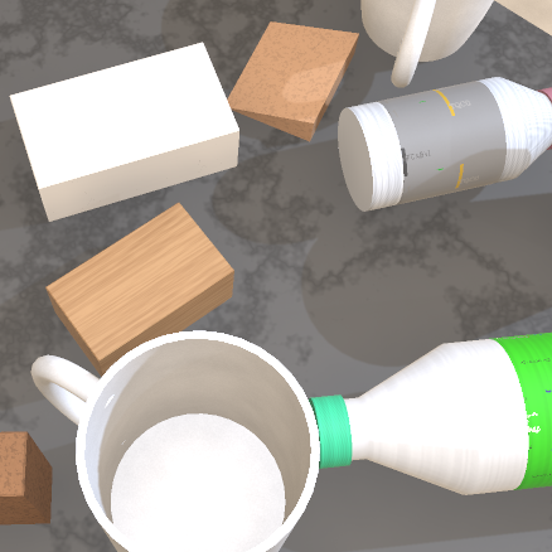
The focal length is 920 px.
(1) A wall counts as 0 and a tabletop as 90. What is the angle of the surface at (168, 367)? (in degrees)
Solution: Roughly 0°.
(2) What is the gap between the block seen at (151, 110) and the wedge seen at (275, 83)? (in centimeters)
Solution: Roughly 0.5 cm.
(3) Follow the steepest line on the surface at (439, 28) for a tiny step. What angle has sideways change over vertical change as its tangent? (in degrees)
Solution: Roughly 5°.
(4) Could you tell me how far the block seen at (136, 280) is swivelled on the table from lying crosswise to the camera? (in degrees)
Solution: Roughly 38°.
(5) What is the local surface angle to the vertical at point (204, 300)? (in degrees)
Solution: Roughly 0°.
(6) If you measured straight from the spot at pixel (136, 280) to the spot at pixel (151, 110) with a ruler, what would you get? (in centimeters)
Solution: Roughly 9.0 cm.
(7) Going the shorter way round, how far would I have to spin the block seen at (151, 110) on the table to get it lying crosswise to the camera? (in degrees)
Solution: Roughly 21°.
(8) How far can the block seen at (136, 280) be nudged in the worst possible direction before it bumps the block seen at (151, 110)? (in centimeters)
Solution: Roughly 2.6 cm.
